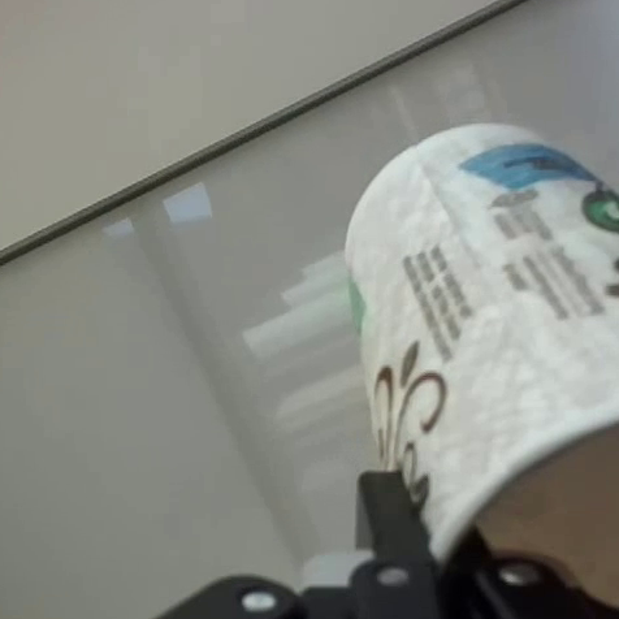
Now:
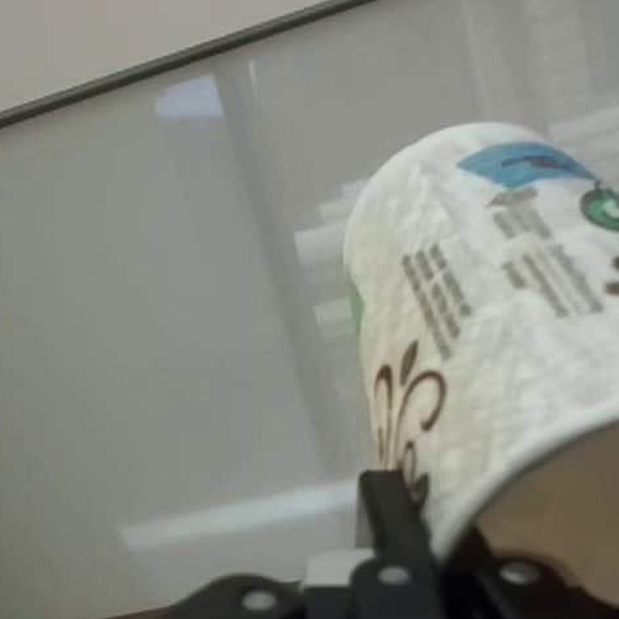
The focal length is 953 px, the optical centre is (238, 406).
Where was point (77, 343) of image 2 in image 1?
[38, 485]
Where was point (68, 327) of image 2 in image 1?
[27, 470]
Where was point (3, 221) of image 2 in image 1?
out of view
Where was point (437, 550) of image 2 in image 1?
on the gripper
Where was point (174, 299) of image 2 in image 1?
[125, 430]
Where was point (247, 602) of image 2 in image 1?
on the gripper
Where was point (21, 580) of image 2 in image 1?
out of view
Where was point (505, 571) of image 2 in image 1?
on the gripper
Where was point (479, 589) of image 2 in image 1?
on the gripper
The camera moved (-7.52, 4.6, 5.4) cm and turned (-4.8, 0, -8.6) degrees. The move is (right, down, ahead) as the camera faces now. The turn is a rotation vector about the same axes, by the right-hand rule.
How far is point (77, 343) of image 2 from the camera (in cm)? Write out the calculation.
In image 1: (38, 485)
Lens distortion: small
Without the rotation = (38, 485) rotated by (4.8, 0, 8.6) degrees = (35, 375)
Disparity in x = 35 - 77 = -42 px
Pixels from centre = 35 - 238 = -203 px
Depth = (focal length × move right - pixels from centre × move ahead) / disparity = (953 × (-7.52) - (-203) × 5.4) / (-42) = (-7166.56 - (-1096.2)) / (-42) = -6070.36 / (-42) = 144.5 cm
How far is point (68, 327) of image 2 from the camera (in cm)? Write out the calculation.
In image 1: (27, 470)
Lens distortion: small
Without the rotation = (27, 470) rotated by (4.8, 0, 8.6) degrees = (26, 358)
Disparity in x = 26 - 68 = -42 px
Pixels from centre = 26 - 238 = -212 px
Depth = (focal length × move right - pixels from centre × move ahead) / disparity = (953 × (-7.52) - (-212) × 5.4) / (-42) = (-7166.56 - (-1144.8)) / (-42) = -6021.76 / (-42) = 143.4 cm
